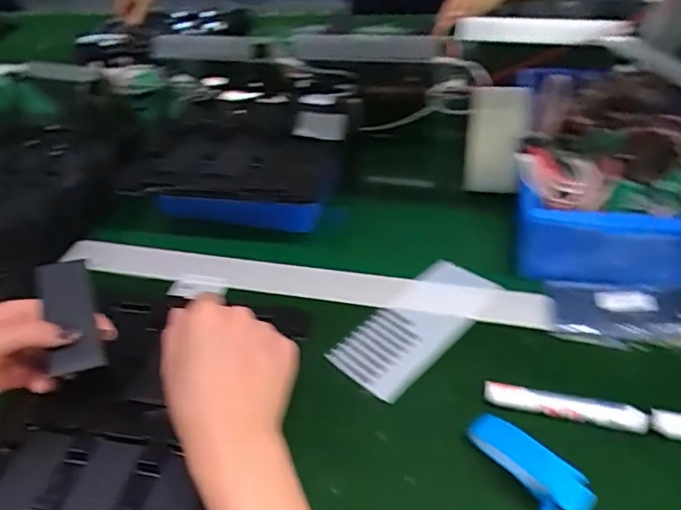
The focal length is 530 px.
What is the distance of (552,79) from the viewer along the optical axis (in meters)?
0.60

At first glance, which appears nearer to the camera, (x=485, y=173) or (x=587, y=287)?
(x=587, y=287)

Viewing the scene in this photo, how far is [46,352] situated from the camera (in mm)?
389

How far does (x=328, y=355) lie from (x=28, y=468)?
0.24m

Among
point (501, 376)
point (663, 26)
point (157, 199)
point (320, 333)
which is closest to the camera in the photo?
point (501, 376)

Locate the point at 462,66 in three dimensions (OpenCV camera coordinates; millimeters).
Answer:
(163, -253, 711)

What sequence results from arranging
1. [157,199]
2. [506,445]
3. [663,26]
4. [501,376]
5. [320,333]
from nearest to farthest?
[506,445], [501,376], [320,333], [157,199], [663,26]

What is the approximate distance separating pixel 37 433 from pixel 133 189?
248 mm

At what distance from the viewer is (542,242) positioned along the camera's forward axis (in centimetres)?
46.3

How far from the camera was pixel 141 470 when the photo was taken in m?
0.38

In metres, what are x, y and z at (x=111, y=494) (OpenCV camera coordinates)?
(-0.161, 0.169, 0.373)

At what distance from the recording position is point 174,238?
565mm

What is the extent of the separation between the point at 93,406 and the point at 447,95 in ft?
1.97

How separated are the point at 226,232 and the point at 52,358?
0.22 m

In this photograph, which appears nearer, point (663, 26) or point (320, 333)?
point (320, 333)

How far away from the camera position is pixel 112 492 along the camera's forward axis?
37.4 cm

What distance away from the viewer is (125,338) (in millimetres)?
474

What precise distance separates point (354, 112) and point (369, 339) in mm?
362

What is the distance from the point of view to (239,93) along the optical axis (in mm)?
733

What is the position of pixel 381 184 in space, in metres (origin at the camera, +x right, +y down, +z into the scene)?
(0.066, -0.114, 0.864)

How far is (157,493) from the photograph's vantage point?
1.214ft

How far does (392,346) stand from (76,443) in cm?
25.5

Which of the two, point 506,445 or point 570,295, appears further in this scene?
point 570,295
